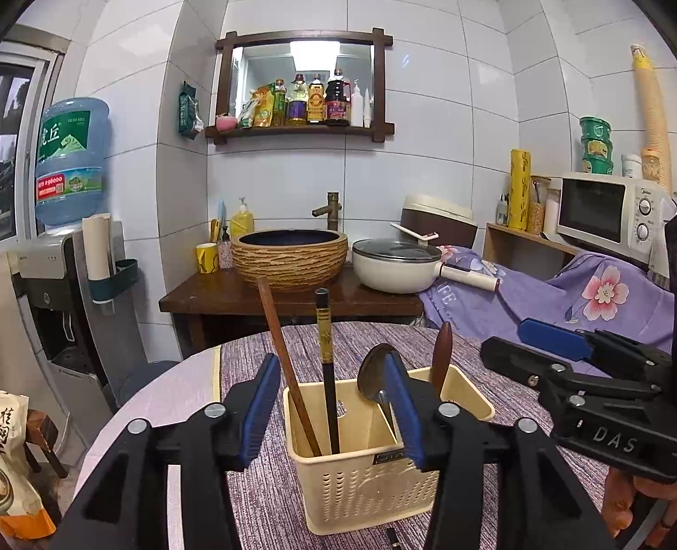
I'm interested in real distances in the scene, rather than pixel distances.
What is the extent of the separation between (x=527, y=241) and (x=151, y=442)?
1.360 metres

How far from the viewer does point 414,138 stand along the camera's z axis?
1.055 metres

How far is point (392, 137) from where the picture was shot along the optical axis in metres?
1.051

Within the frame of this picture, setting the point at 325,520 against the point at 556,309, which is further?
the point at 556,309

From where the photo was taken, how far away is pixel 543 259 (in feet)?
3.055

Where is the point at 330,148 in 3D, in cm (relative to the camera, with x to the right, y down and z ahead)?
(-3.1, -52.1, 105.1)

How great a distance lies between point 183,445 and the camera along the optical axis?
0.191 ft

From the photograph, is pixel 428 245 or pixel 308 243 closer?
pixel 428 245

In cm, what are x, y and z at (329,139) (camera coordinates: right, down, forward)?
(-3.7, -56.0, 103.9)

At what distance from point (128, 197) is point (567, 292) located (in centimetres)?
140.7

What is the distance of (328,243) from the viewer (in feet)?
2.535

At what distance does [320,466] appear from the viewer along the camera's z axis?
0.422 feet

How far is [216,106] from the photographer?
3.057ft

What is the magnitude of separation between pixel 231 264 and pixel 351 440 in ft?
3.065

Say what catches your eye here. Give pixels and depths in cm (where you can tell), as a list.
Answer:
- black lacquered chopstick (327,367)
- cream plastic caddy (370,483): 14.7 cm
- plain brown wooden chopstick (280,344): 17.6 cm

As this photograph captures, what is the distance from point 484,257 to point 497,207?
0.842 feet

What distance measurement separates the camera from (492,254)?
3.913 feet
